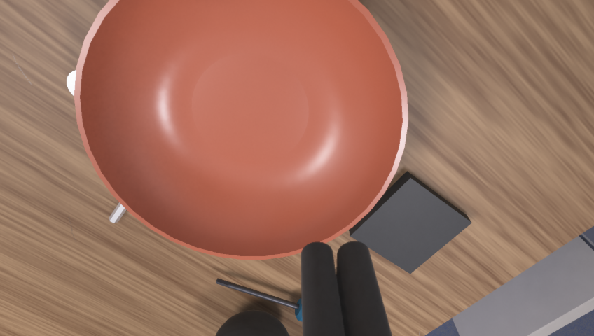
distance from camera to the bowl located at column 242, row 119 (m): 0.247
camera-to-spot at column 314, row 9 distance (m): 0.201
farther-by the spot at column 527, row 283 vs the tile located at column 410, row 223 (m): 1.189
